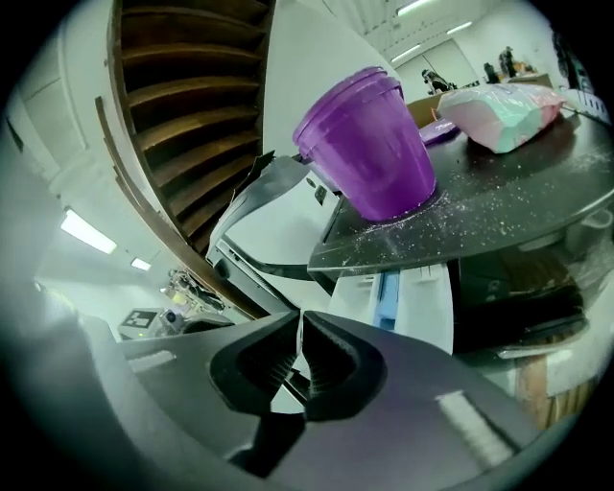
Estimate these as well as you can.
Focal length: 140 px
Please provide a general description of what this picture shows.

A fisheye view from a gripper shows a dark, powder-speckled surface holding several items in a bright white room with a curved wooden staircase.

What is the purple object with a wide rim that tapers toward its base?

It is a plastic bucket.

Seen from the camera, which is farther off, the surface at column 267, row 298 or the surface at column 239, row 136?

The farther one is the surface at column 239, row 136.

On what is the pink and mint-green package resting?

On the dark surface

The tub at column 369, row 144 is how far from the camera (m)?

It's 0.126 metres away.

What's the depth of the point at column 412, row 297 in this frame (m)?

About 0.131 metres from the camera.

